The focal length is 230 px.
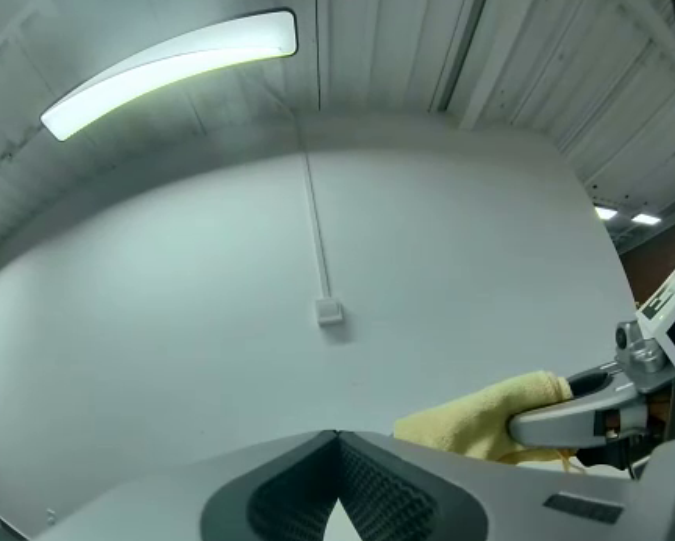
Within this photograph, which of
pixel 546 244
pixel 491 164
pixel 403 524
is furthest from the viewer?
pixel 491 164

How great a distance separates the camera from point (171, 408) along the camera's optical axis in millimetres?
659

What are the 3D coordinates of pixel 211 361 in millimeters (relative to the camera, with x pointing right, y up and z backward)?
(-452, -313, -738)

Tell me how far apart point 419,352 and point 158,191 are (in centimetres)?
146.0

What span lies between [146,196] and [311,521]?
1.52 metres

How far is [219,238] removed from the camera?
3.105ft

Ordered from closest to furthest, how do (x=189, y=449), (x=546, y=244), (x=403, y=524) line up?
(x=403, y=524), (x=189, y=449), (x=546, y=244)

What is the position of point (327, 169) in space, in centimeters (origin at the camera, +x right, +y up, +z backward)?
(-4.8, 48.0, -110.6)

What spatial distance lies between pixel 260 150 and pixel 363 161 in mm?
530

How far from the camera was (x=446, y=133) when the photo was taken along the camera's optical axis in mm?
1276

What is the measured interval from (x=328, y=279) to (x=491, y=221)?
2.680ft

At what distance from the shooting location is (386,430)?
64.9 cm

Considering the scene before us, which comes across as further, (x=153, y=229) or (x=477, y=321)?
(x=153, y=229)

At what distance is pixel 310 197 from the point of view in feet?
3.38

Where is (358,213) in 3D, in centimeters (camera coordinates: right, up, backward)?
(8.8, 24.2, -99.8)

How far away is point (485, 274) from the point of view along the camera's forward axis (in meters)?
0.89

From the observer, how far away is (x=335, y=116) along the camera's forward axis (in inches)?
51.40

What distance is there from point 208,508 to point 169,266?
1099 millimetres

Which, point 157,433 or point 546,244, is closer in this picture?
point 157,433

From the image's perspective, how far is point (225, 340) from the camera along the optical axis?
77.3 cm

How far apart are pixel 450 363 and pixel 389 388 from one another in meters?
0.24

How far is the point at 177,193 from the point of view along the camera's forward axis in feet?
3.49

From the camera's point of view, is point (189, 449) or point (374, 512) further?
point (189, 449)
